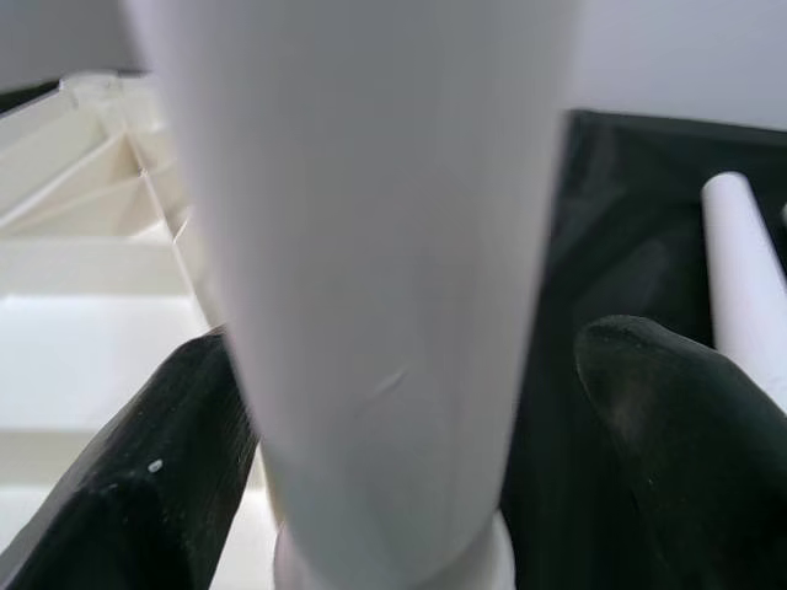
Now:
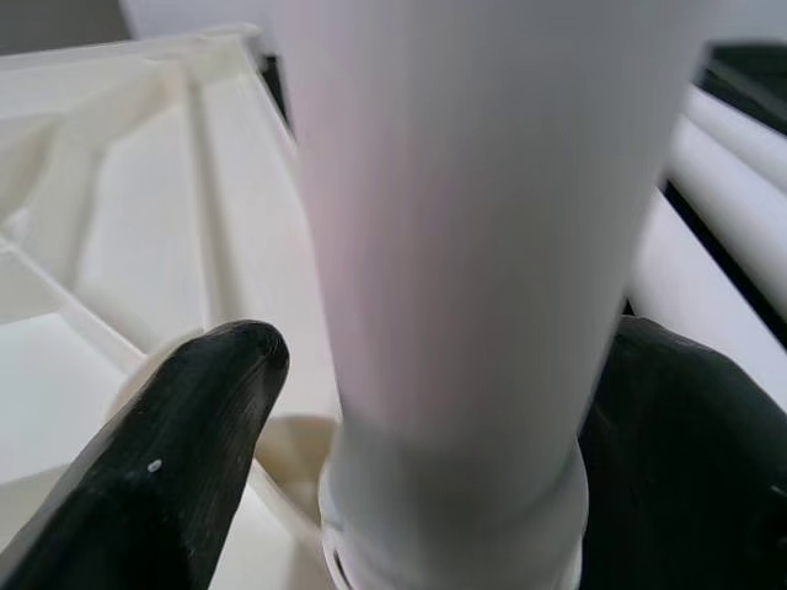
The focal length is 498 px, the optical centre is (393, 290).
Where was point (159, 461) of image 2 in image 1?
on the gripper
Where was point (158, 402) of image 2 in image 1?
on the gripper
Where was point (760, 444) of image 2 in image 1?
on the gripper
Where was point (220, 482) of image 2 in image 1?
on the gripper
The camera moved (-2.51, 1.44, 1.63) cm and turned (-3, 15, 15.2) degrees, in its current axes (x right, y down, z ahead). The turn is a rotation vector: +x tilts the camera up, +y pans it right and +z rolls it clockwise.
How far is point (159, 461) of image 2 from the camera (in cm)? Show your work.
Same point in image 1: it moves with the camera, so can't triangulate
Depth ≈ 5.8 cm
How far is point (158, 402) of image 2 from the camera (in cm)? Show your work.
Same point in image 1: it moves with the camera, so can't triangulate
Depth ≈ 6.4 cm
